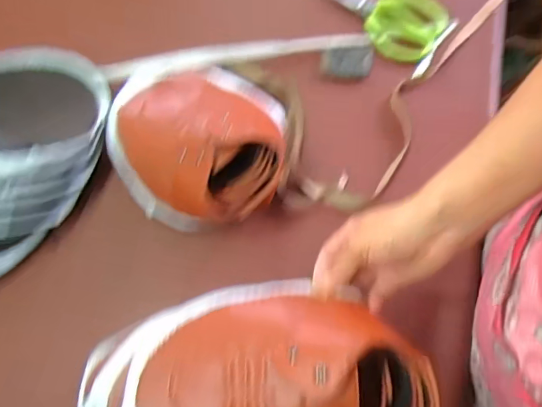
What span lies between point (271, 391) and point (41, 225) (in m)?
0.360

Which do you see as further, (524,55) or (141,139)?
(524,55)

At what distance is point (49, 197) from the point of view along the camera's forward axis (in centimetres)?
56.0

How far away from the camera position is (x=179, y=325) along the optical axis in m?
0.425

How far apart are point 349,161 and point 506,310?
300mm

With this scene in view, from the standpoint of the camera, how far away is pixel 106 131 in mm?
597

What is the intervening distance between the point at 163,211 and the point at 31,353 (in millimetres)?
540

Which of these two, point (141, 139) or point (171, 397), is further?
point (141, 139)

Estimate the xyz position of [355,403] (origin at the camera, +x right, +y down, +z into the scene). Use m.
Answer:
(0.063, 0.150, 0.349)

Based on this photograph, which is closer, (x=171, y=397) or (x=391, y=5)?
(x=171, y=397)

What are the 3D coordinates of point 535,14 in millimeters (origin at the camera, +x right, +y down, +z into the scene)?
(722, -516, 1270)

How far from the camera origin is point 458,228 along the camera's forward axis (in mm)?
375

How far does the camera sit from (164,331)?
0.426m

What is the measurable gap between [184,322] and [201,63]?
372mm

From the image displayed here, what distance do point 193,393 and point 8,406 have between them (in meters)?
0.640

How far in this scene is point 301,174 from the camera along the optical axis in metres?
0.617

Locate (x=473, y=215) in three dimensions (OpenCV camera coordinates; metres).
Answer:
(0.161, 0.009, 0.371)

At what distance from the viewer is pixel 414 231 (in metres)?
0.377

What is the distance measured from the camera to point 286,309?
0.420m

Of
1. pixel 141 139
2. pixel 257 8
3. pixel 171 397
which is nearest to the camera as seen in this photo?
pixel 171 397

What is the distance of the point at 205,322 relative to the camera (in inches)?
16.51

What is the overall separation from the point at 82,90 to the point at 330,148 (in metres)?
0.350

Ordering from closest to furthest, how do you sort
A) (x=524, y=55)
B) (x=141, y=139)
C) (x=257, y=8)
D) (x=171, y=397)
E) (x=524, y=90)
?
(x=524, y=90) < (x=171, y=397) < (x=141, y=139) < (x=257, y=8) < (x=524, y=55)
